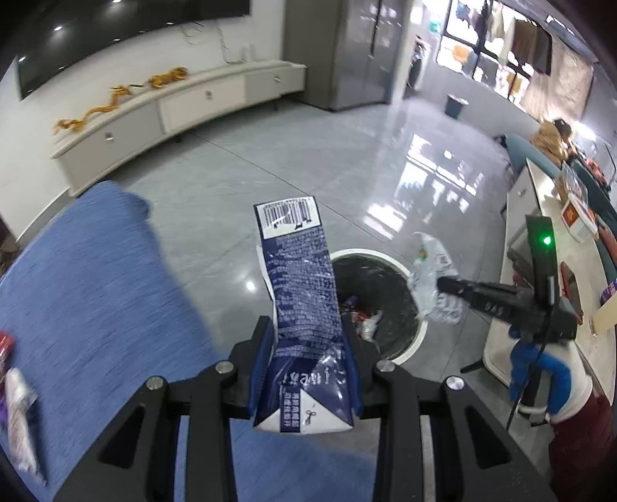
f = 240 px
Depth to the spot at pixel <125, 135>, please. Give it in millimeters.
about 839 mm
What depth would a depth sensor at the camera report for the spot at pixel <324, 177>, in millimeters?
about 1059 mm
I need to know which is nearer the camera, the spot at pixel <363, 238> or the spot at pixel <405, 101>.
the spot at pixel <363, 238>
